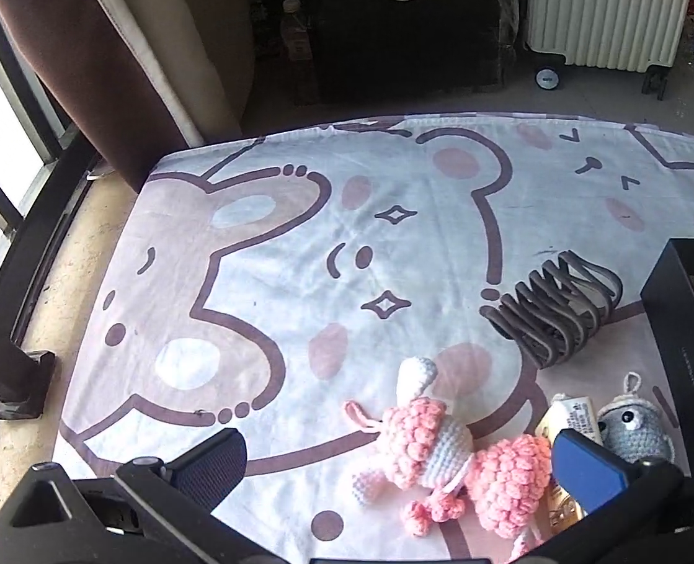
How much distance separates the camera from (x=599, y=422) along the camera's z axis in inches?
9.49

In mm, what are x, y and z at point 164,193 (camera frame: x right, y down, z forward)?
(-216, -107, 513)

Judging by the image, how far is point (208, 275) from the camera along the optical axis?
41.9cm

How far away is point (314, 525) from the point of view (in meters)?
0.269

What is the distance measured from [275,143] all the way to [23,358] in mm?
385

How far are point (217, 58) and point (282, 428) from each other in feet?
1.680

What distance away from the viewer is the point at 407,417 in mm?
256

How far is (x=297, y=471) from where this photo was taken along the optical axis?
29.3 cm

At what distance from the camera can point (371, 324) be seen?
0.353 m

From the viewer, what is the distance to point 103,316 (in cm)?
42.0

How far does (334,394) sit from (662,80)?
1001mm

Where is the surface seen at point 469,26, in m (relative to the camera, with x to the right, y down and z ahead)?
(0.209, -0.474, 0.736)

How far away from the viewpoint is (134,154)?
1.745ft

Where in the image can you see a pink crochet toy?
(450, 462)

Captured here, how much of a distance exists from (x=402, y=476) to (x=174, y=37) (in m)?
0.483

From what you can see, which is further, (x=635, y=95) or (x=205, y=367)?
(x=635, y=95)

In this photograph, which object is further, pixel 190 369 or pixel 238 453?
pixel 190 369

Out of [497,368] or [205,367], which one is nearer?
[497,368]
